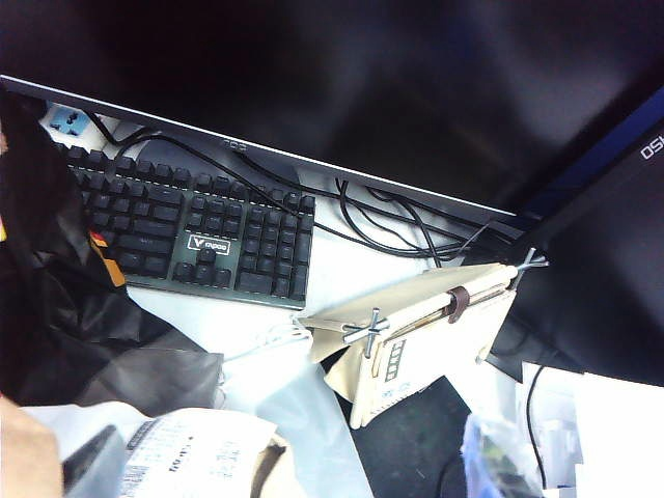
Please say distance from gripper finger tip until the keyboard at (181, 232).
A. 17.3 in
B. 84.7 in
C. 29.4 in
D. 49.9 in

A

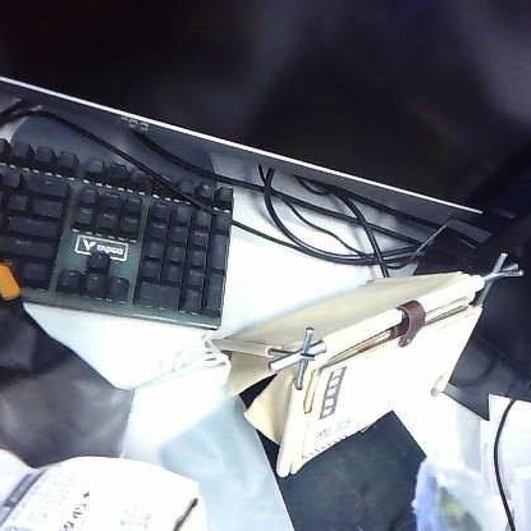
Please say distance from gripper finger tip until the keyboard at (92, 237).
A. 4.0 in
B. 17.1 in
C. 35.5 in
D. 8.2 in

B

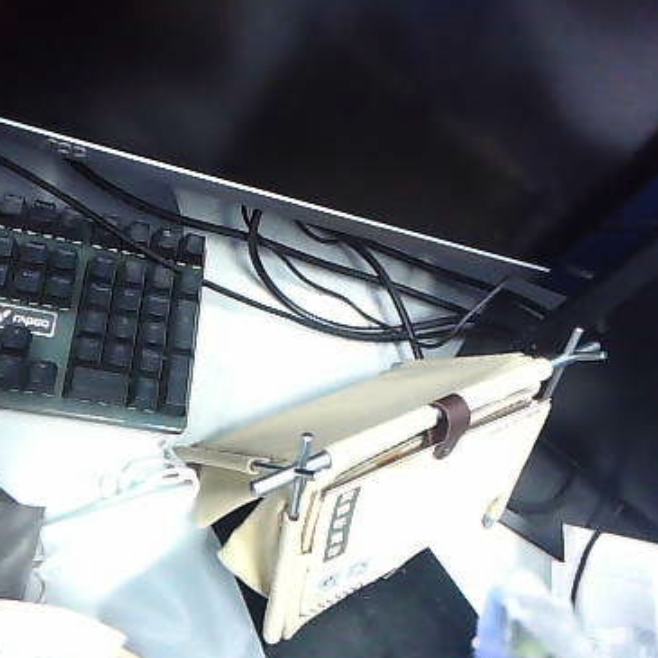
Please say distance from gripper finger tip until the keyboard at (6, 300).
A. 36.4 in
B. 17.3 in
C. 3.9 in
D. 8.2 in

B

